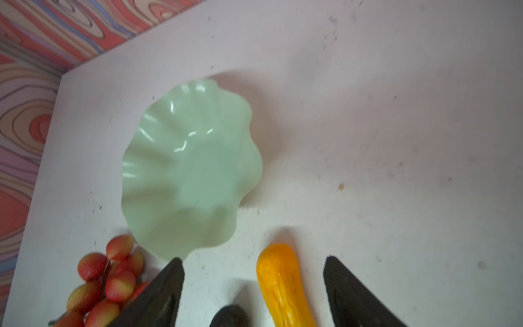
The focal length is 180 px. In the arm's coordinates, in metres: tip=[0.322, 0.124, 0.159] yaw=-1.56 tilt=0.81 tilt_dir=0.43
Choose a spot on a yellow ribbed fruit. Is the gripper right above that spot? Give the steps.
Yellow ribbed fruit: at (280, 280)
Going straight down, the gripper lands at: (298, 235)
Gap right in the image: about -0.014 m
Gap up in the image: about -0.038 m
Image right, in the arm's axes = (cos(yaw), sin(yaw)) = (cos(-1.56), sin(-1.56)) = (0.011, -1.000)
Image up, in the arm's axes = (-sin(yaw), cos(yaw)) = (1.000, 0.011)
Move = gap right * image right + gap up * image up = -0.014 * (0.011, -1.000) + (-0.038) * (1.000, 0.011) = (-0.038, 0.014) m
New position = tip + move = (0.322, 0.124) + (-0.038, 0.014) = (0.284, 0.138) m
Length of the move = sqrt((-0.038)^2 + 0.014^2) = 0.040 m
Lined up (within 0.02 m)? 0.040 >= 0.02, so no
